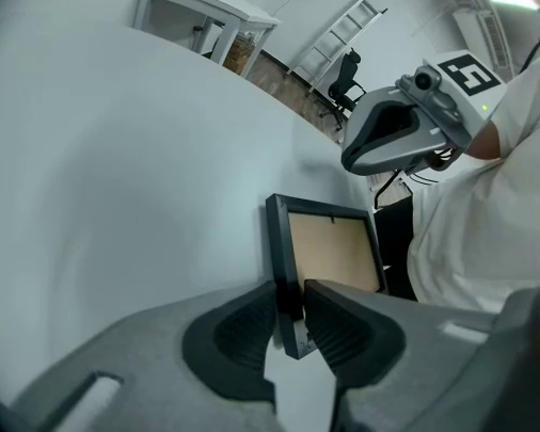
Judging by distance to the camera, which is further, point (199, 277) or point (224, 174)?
point (224, 174)

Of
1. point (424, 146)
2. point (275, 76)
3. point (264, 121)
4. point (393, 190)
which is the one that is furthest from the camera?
point (393, 190)

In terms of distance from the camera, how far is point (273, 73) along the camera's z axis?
191.4 centimetres

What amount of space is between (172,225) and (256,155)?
102 mm

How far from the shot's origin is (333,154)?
242 mm

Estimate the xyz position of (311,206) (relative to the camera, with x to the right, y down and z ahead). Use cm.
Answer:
(3.7, -0.9, 14.2)

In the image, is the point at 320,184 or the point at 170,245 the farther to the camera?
the point at 320,184

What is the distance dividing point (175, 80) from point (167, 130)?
0.080 m

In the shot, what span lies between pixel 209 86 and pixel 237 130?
74mm

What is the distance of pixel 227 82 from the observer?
0.562ft

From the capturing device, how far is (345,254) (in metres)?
0.152

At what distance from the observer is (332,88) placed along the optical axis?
186.5cm

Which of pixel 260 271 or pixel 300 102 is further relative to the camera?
pixel 300 102

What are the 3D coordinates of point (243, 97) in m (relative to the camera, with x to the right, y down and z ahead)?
(-0.037, -0.151, 0.176)

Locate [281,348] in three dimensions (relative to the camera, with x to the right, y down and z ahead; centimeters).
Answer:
(0.6, 10.1, 10.4)

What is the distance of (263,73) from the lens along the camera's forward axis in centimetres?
175.5

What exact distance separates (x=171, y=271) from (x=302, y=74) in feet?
10.802

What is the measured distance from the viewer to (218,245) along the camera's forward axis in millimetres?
111

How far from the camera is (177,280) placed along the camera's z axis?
0.091m

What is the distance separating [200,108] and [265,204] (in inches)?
4.68

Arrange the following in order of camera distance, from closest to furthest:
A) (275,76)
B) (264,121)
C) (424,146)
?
(424,146), (264,121), (275,76)

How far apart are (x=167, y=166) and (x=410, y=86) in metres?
0.231

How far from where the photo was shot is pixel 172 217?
10.1 centimetres
